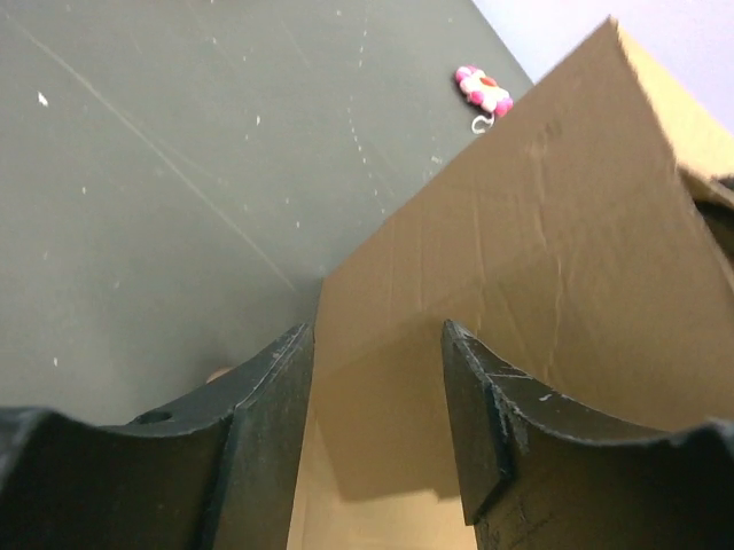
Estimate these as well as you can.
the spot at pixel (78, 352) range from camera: 17.4 centimetres
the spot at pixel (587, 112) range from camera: 12.6 centimetres
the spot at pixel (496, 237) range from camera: 14.0 centimetres
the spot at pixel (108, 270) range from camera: 19.3 centimetres
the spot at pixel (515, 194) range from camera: 13.9 centimetres
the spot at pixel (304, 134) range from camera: 30.5 centimetres
